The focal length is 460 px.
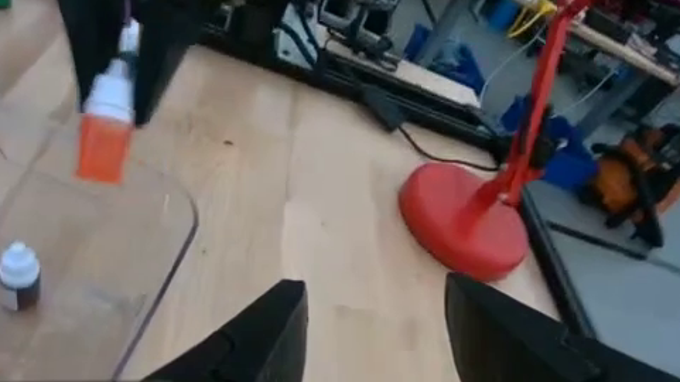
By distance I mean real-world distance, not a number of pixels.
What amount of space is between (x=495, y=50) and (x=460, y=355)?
3.79 meters

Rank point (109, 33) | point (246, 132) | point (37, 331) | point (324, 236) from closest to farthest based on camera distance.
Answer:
point (109, 33)
point (37, 331)
point (324, 236)
point (246, 132)

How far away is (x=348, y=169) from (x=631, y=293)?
7.023ft

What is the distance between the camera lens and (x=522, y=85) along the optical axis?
10.785 feet

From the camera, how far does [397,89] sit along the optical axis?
24.21 inches

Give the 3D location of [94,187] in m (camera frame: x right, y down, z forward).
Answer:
(-0.178, -0.003, 0.325)

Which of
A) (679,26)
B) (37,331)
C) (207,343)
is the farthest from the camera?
(679,26)

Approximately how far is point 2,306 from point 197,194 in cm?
15.1

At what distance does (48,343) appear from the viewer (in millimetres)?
242

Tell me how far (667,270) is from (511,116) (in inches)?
45.58

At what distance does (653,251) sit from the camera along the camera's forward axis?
8.034 ft

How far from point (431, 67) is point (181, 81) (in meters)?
2.27

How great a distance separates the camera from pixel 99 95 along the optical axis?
0.17 meters

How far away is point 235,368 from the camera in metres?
0.06

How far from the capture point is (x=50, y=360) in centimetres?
23.6

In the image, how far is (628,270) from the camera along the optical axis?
2197 millimetres

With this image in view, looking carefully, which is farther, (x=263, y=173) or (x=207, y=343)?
(x=263, y=173)

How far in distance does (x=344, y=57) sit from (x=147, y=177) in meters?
0.34

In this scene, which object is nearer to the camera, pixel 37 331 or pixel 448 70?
pixel 37 331

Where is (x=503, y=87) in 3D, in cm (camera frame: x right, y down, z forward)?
(112.0, -70.8, 314.3)

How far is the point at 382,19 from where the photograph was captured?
2090 millimetres

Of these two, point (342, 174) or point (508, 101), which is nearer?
point (342, 174)

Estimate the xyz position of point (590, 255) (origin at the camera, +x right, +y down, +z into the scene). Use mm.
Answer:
(1192, 307, 2153)
